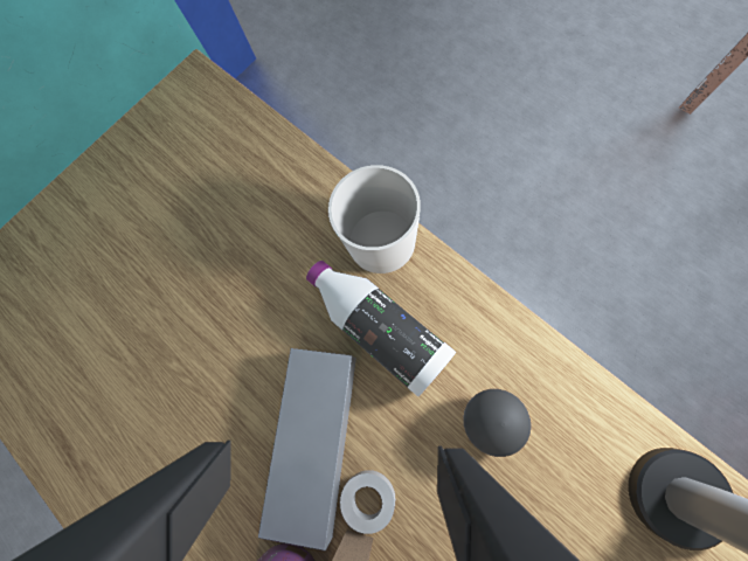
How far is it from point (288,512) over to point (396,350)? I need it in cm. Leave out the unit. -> 19.8
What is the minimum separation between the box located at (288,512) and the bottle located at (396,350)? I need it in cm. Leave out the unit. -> 1.4
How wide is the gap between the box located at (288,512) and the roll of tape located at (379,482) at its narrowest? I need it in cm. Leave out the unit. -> 0.6
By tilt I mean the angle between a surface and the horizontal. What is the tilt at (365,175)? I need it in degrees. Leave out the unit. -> 86
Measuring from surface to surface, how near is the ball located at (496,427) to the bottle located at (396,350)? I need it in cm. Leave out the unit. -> 4.2
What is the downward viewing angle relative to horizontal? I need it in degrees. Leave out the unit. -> 74
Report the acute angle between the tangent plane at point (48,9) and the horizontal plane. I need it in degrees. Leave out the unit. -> 90
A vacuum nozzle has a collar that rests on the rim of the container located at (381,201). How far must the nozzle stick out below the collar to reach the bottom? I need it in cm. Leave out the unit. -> 9.9
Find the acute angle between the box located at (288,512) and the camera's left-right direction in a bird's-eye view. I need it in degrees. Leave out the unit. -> 83
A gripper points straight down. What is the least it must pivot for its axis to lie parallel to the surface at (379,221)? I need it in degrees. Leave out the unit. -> 90
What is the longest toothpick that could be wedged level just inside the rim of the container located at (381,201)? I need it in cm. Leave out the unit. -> 8.8
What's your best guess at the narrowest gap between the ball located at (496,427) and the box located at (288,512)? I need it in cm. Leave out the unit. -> 12.5
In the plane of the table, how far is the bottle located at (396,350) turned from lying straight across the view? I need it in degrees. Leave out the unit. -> 41
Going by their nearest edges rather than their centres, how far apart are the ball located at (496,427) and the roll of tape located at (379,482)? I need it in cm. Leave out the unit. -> 9.7
